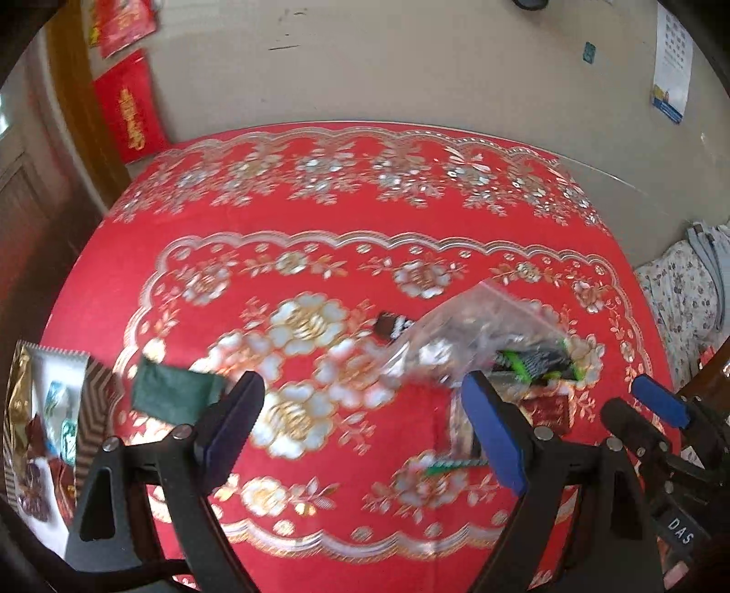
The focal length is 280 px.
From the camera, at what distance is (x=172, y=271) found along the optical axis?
24.3 centimetres

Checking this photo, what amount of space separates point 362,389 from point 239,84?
0.53 meters

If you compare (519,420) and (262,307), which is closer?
(519,420)

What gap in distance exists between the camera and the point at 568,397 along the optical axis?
0.578ft

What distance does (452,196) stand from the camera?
12.21 inches

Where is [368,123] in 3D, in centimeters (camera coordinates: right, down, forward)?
(1.2, -31.3, 42.5)

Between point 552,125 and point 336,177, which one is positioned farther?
point 552,125

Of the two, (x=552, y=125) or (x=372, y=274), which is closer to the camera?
(x=372, y=274)

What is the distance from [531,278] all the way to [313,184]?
0.880 feet

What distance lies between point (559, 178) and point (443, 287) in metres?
0.36

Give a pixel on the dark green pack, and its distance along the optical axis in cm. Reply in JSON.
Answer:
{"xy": [173, 394], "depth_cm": 16.9}

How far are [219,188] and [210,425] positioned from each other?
0.34m

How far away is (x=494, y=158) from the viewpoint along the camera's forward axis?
0.38m

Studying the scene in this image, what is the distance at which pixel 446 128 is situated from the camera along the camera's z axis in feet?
1.41

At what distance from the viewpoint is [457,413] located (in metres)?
0.16

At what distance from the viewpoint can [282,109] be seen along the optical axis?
411mm

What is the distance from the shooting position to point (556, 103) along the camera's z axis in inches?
13.48

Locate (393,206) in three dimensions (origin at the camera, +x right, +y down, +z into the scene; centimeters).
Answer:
(3.5, -10.5, 29.6)
